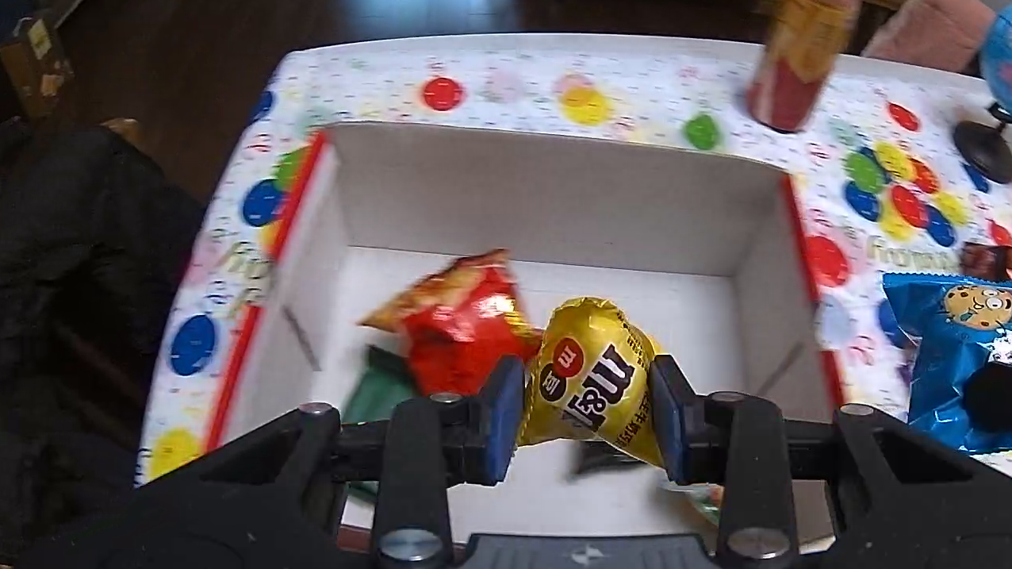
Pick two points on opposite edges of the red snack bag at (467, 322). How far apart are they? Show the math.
Real size ≈ 7.0 cm
Opposite edges: (407, 361), (517, 292)
Size in the image = √((517 - 407)² + (361 - 292)²) = 130 px
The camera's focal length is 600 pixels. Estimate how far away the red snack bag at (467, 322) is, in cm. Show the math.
Depth = focal length × real size / size in the image = 600 × 7.0 / 130 = 32.3 cm
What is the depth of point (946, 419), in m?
0.156
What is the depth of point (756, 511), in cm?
6.6
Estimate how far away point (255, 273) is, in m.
0.363
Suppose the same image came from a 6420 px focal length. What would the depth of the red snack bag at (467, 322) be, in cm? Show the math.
Depth = focal length × real size / size in the image = 6420 × 7.0 / 130 = 345.7 cm
